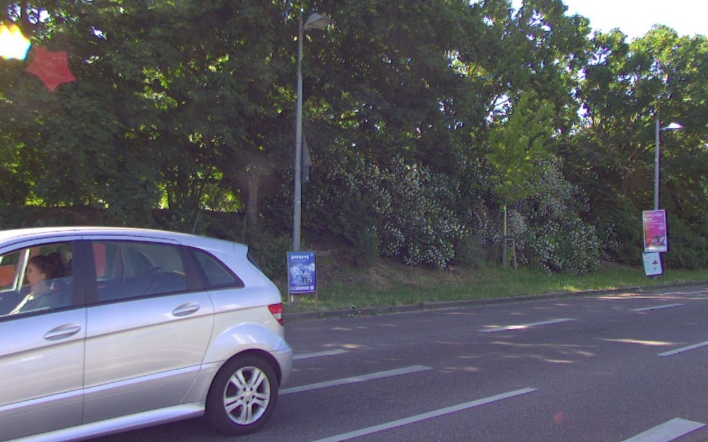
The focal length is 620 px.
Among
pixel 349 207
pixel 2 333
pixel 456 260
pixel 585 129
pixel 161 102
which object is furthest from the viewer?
pixel 585 129

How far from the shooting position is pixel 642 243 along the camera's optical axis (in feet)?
97.5

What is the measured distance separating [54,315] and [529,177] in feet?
82.4

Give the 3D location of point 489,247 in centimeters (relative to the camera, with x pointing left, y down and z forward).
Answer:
(-537, 105, 2515)

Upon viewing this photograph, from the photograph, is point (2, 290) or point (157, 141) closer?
point (2, 290)

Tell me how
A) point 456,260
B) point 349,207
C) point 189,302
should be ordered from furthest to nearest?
1. point 456,260
2. point 349,207
3. point 189,302

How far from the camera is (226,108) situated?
13470mm

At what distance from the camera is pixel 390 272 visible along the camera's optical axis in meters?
18.9

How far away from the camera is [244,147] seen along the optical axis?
15.2 m

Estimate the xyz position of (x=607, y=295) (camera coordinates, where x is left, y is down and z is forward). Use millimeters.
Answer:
(-7564, 2156, 19080)

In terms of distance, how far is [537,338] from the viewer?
1006 centimetres

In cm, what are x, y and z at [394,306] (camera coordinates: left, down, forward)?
(-91, 187, 1413)

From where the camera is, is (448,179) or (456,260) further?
(448,179)

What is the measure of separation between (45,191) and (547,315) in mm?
10970

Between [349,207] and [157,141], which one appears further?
[349,207]

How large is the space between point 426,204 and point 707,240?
65.1ft

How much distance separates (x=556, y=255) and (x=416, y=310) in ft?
39.2

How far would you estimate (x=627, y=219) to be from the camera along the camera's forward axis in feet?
100

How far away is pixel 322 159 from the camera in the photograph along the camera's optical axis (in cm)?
2002

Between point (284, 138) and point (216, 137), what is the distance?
1588 mm

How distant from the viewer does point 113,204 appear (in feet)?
42.6

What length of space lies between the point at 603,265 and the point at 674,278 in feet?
8.91

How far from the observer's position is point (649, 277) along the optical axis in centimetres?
2470
